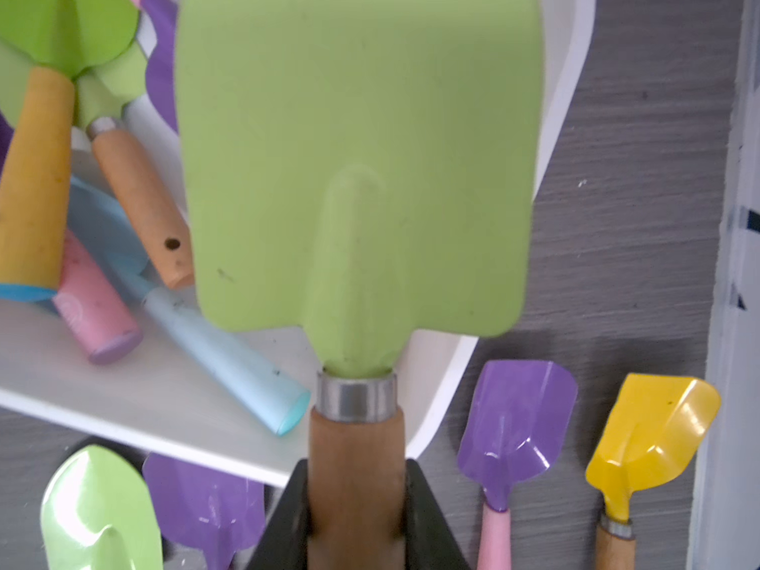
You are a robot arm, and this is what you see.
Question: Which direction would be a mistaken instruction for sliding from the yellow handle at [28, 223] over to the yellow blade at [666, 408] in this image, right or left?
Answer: Left

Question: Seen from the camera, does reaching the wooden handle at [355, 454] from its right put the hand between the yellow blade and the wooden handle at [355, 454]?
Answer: Yes

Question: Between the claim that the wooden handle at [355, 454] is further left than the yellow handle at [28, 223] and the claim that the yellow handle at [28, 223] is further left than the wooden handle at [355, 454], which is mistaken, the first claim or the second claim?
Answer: The first claim

